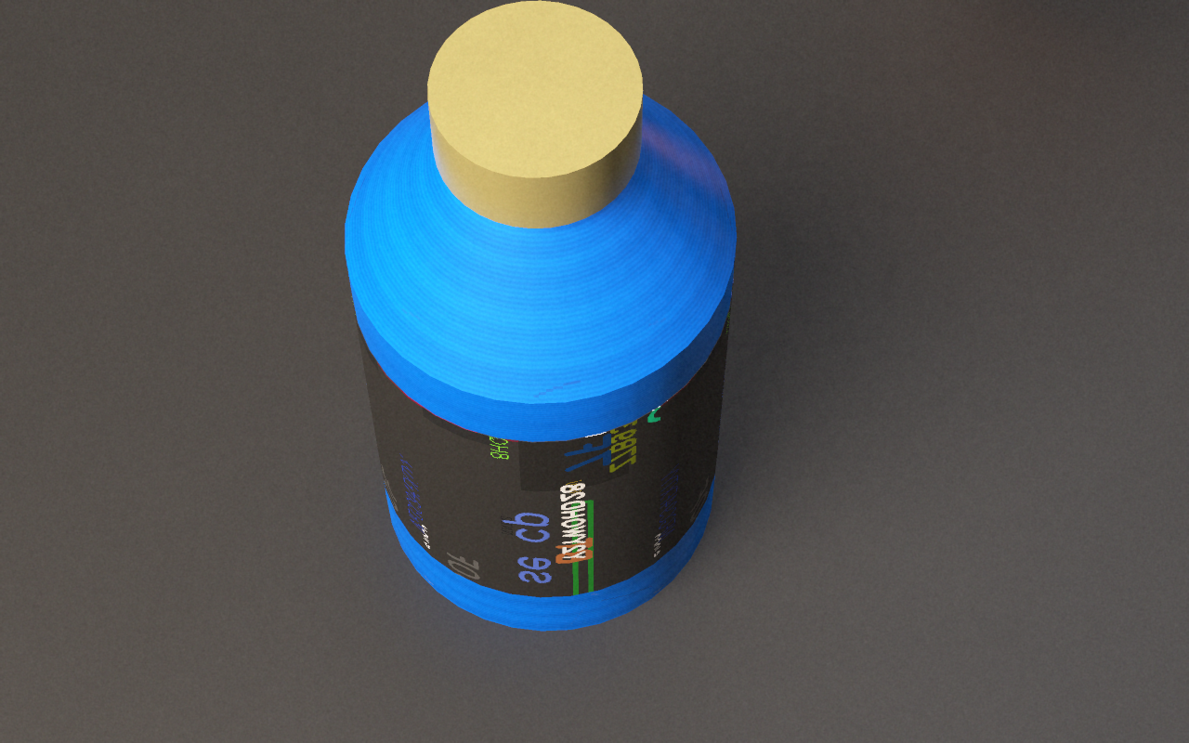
Of the surface at x=660, y=378 and the surface at x=579, y=735, which has the smaller depth? the surface at x=660, y=378
Of the surface at x=580, y=731 and the bottle @ x=543, y=322, which has the smaller depth? the bottle @ x=543, y=322
Of the surface at x=12, y=152 and the surface at x=604, y=221, which has the smaller depth? the surface at x=604, y=221
How far is the bottle @ x=543, y=322 located from the surface at x=580, y=731 (inches)? about 3.9 inches
Depth estimate for the surface at x=678, y=294, please. Measure in inches. about 14.5 inches
